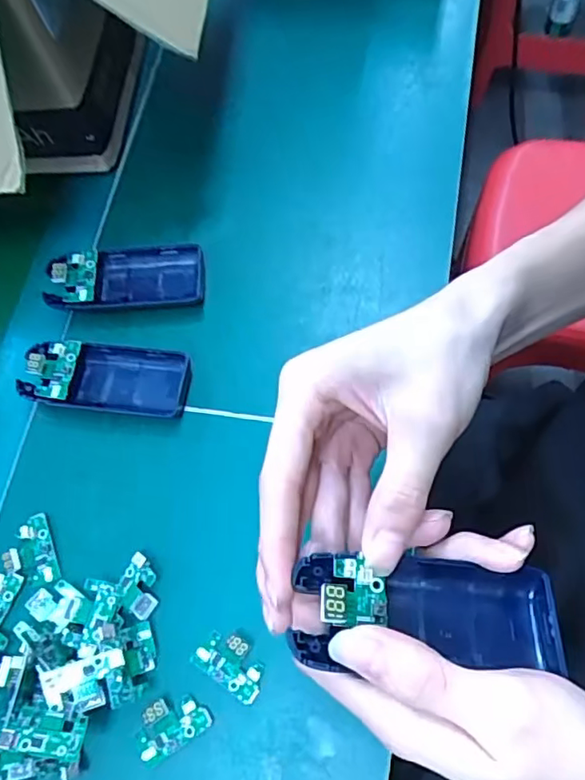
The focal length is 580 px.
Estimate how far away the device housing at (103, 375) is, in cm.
36.7
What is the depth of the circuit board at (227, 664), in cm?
31.2
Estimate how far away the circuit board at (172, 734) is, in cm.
30.7
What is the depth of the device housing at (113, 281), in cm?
38.7
